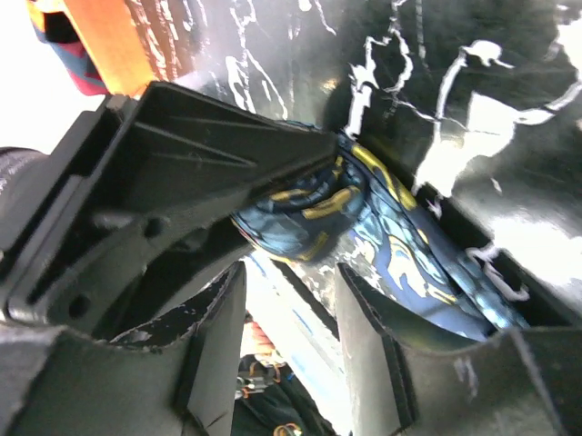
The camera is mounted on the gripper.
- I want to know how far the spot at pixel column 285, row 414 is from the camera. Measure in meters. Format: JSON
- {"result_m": 0.995}
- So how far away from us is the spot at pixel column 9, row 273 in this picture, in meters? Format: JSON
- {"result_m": 0.102}
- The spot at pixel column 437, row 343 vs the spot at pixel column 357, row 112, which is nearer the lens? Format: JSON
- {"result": "spot at pixel column 437, row 343"}
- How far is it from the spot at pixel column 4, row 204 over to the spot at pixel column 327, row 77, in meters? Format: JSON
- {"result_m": 0.127}
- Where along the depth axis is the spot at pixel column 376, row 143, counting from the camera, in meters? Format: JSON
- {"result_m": 0.139}
